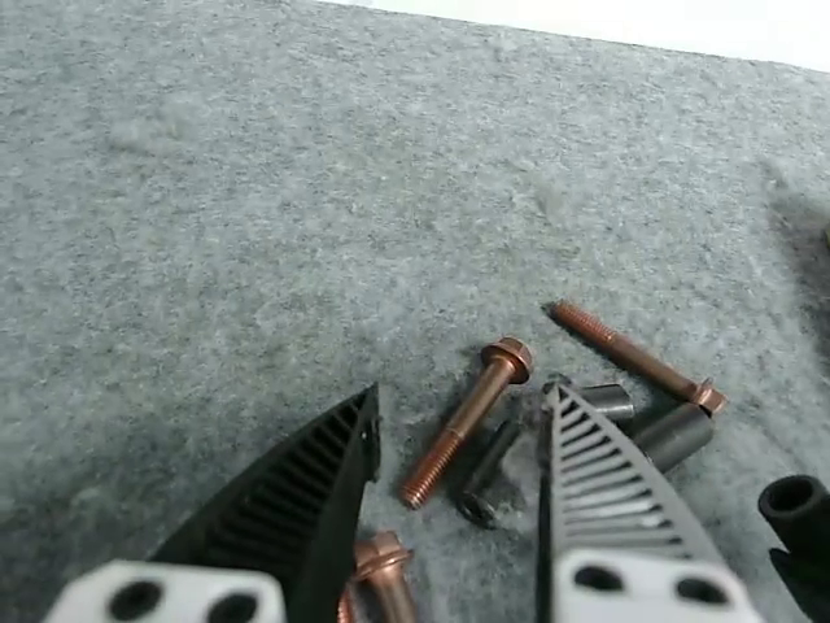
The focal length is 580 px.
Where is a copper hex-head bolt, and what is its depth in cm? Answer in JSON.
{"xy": [509, 362], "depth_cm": 21.9}
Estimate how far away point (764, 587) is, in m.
0.19
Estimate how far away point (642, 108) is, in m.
0.38
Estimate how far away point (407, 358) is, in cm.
22.5
